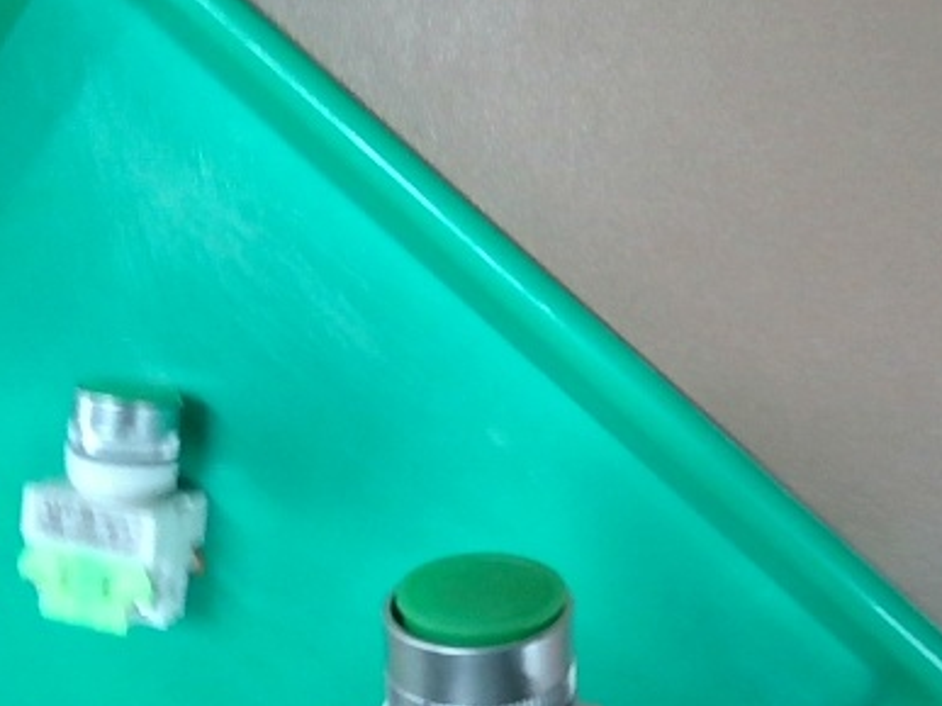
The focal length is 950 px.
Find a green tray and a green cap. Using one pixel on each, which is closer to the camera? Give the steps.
Green tray: pixel (57, 166), depth ≈ 25.5 cm
Green cap: pixel (468, 600), depth ≈ 14.3 cm
Depths: 14.3 < 25.5
Closer: green cap
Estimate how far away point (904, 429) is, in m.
0.242
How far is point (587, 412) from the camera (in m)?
0.249
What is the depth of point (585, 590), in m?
0.259
